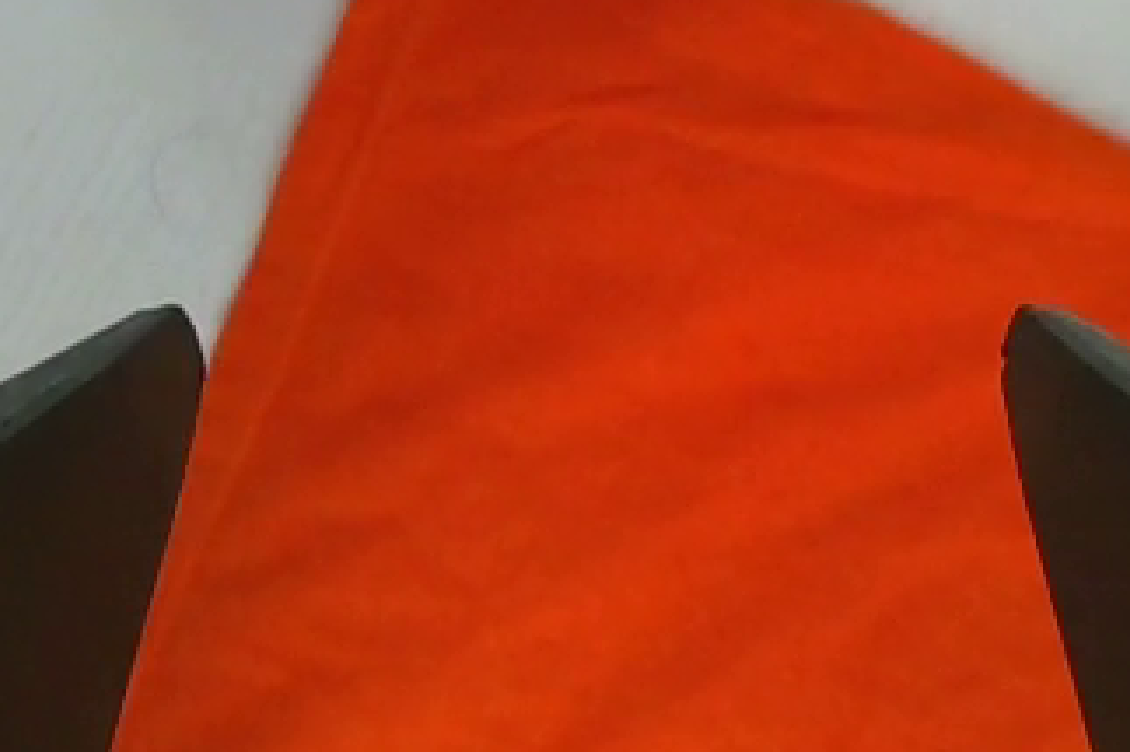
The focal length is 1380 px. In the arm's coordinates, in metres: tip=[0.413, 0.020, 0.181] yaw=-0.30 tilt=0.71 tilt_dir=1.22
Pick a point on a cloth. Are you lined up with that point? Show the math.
Cloth: pixel (606, 648)
Going straight down, the gripper lands at: (573, 123)
Offset right in the picture ≈ 0.008 m
Offset up in the picture ≈ -0.130 m
Picture right, in the arm's axes = (cos(yaw), sin(yaw)) = (cos(-0.30), sin(-0.30)) = (0.955, -0.296)
Picture up, in the arm's axes = (-sin(yaw), cos(yaw)) = (0.296, 0.955)
Move = offset right * picture right + offset up * picture up = 0.008 * (0.955, -0.296) + (-0.130) * (0.296, 0.955) = (-0.031, -0.127) m
Goal = tip + move = (0.413, 0.020) + (-0.031, -0.127) = (0.382, -0.107) m
Distance to move = sqrt((-0.031)^2 + (-0.127)^2) = 0.131 m
Lined up (within 0.02 m)? 0.131 >= 0.02, so no
